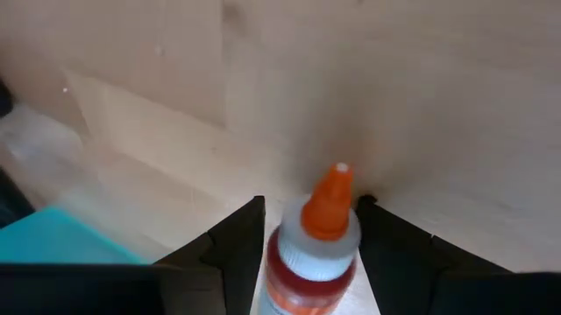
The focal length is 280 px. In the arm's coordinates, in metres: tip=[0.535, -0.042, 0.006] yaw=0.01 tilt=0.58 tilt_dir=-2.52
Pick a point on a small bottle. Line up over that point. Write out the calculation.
Small bottle: pixel (316, 245)
Spot straight below the gripper: (309, 209)
Gap right in the image: about 0.011 m
Gap up in the image: about 0.009 m (as if seen from straight overhead; perspective puts the point's pixel below the landing spot)
Image right, in the arm's axes = (cos(yaw), sin(yaw)) = (cos(0.01), sin(0.01)) = (1.000, 0.010)
Image up, in the arm's axes = (-sin(yaw), cos(yaw)) = (-0.010, 1.000)
Move = gap right * image right + gap up * image up = 0.011 * (1.000, 0.010) + 0.009 * (-0.010, 1.000) = (0.011, 0.009) m
New position = tip + move = (0.535, -0.042) + (0.011, 0.009) = (0.546, -0.033) m
Distance to move = sqrt(0.011^2 + 0.009^2) = 0.014 m
Lined up before the move (within 0.02 m)? 0.014 < 0.02, so yes
